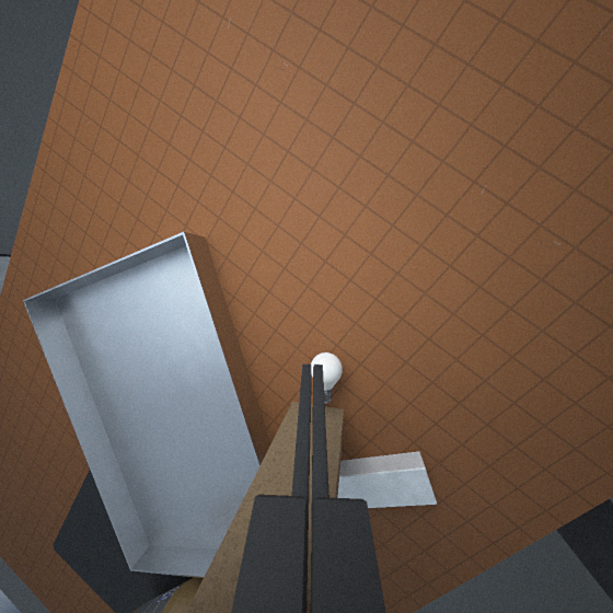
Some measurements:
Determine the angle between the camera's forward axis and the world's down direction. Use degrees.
16°.
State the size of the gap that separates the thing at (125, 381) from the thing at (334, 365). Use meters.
0.063 m.
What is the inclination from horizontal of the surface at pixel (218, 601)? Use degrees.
90°.
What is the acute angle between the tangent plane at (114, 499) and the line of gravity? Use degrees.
0°.
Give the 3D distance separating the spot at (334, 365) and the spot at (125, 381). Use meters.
0.240 m.
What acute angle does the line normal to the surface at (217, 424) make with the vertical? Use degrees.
0°.
